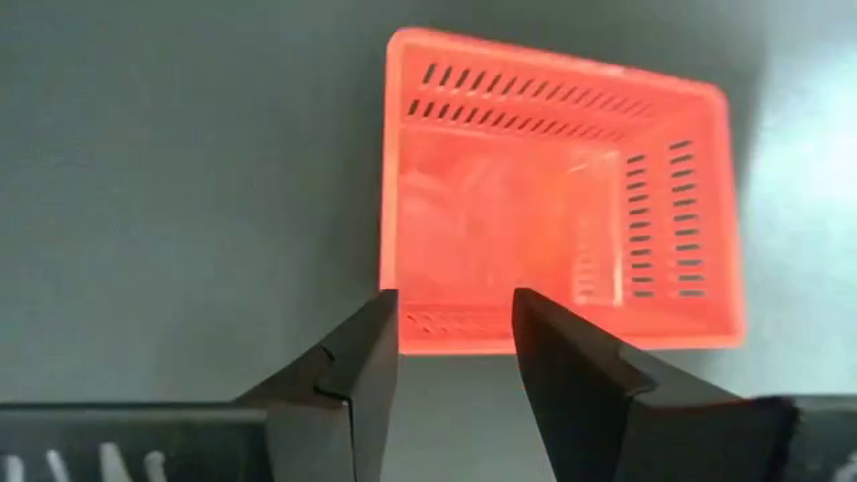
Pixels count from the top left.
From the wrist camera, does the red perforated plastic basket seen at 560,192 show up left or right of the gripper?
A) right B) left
A

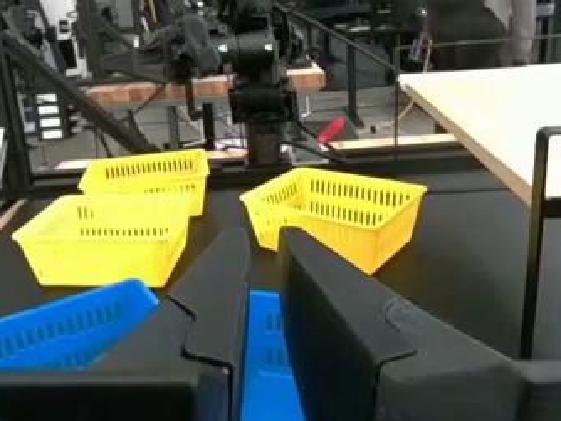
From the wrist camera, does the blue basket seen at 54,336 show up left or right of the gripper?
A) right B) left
B

